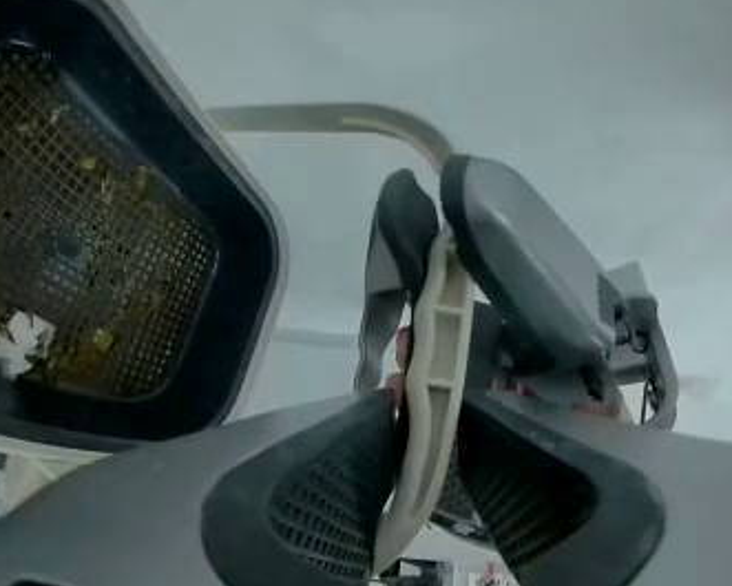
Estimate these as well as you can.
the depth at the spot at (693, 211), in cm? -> Approximately 26 centimeters.
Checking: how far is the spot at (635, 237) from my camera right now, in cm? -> Approximately 30 centimeters.
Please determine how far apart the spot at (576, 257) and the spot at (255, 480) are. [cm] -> Approximately 11 centimeters.
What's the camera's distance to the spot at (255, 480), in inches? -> Approximately 3 inches.
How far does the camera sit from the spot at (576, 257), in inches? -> Approximately 4 inches.
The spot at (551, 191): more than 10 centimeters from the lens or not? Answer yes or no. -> Yes.
